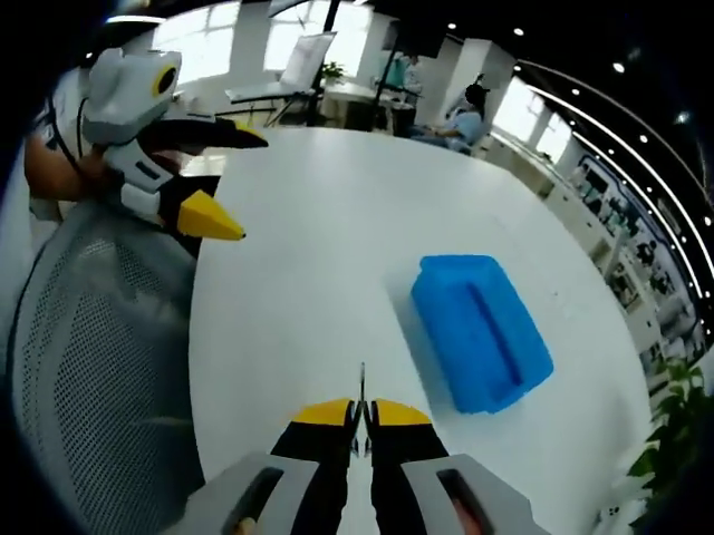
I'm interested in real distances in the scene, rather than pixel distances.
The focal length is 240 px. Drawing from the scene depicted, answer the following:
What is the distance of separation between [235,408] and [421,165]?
0.647m

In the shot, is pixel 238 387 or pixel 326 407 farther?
pixel 238 387

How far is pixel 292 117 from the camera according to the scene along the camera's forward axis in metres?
1.722

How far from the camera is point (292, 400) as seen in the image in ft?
0.582

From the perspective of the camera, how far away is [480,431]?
0.185 m

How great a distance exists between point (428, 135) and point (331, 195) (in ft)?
6.752

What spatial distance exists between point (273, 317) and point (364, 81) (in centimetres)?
421.2

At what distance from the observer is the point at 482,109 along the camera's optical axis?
147.5cm

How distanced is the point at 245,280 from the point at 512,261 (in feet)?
1.456

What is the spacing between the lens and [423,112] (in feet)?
10.671

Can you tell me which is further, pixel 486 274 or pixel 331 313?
pixel 486 274

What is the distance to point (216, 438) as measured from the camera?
0.138m

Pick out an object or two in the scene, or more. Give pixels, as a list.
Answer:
- tweezers [362, 383]

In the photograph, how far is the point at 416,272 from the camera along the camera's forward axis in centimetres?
30.2

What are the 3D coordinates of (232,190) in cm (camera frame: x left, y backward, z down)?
(21.5, -33.2, -15.8)

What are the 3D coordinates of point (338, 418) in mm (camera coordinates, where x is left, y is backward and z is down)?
(9, -82, 53)

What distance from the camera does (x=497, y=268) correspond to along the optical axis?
10.45 inches

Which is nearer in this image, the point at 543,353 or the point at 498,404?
the point at 498,404
